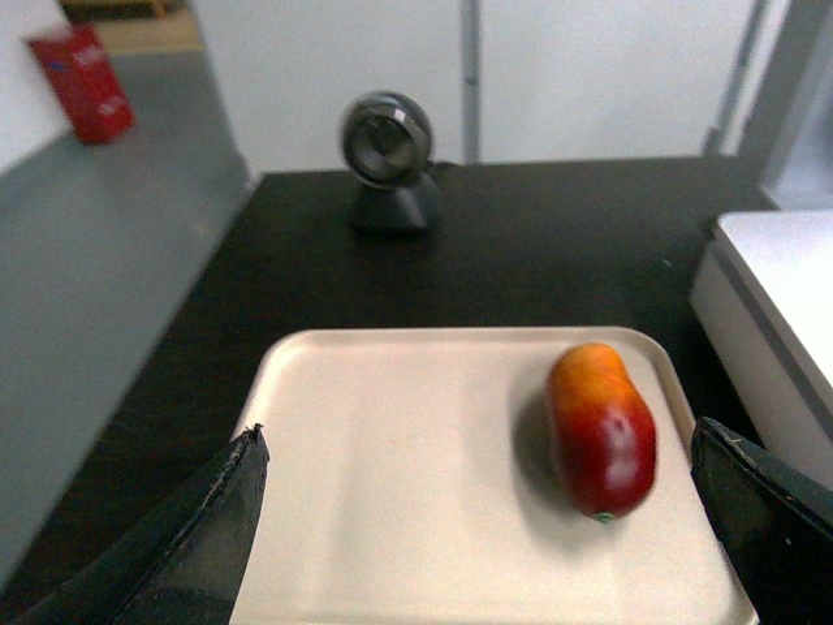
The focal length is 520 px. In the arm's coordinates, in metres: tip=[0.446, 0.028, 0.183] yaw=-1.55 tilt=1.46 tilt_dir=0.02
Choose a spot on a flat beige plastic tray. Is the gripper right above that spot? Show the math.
Flat beige plastic tray: pixel (392, 444)
Where the gripper would land: below the image
Offset right in the image ~ -0.044 m
Offset up in the image ~ 0.167 m
Image right, in the arm's axes = (cos(yaw), sin(yaw)) = (cos(-1.55), sin(-1.55)) = (0.021, -1.000)
Image up, in the arm's axes = (-sin(yaw), cos(yaw)) = (1.000, 0.021)
Move = offset right * image right + offset up * image up = -0.044 * (0.021, -1.000) + 0.167 * (1.000, 0.021) = (0.166, 0.048) m
Goal = tip + move = (0.446, 0.028) + (0.166, 0.048) = (0.612, 0.076) m
Length of the move = sqrt(0.166**2 + 0.048**2) = 0.173 m
Lined up (within 0.02 m)? 0.173 >= 0.02, so no
